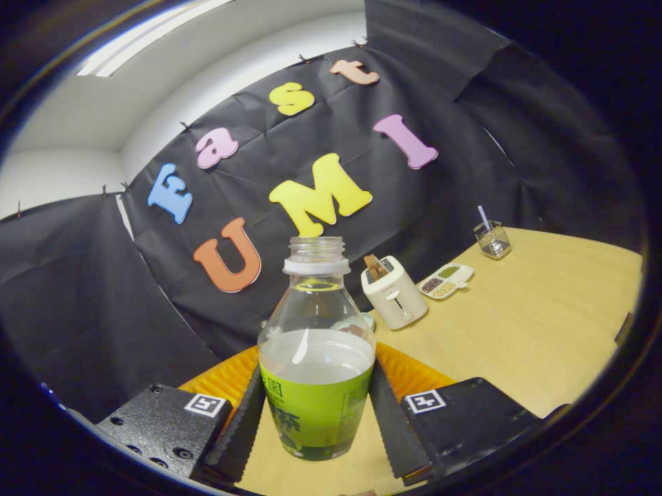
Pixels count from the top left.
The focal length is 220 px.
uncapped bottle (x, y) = (x=316, y=358)
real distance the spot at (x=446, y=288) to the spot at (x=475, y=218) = 47.8 cm.
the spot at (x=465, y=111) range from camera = 70.5 cm.
